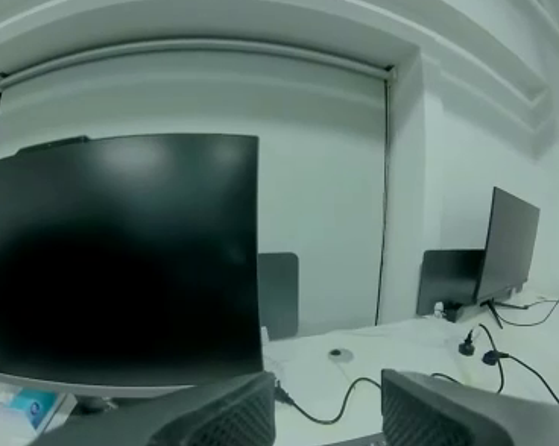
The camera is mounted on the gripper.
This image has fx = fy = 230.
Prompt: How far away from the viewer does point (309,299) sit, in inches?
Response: 33.4

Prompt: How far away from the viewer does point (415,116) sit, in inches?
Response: 29.0

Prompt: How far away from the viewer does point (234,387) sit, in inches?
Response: 2.7

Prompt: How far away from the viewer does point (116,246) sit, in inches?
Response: 9.4

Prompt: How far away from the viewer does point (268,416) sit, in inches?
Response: 3.0

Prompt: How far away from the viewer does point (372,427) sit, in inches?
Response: 10.2

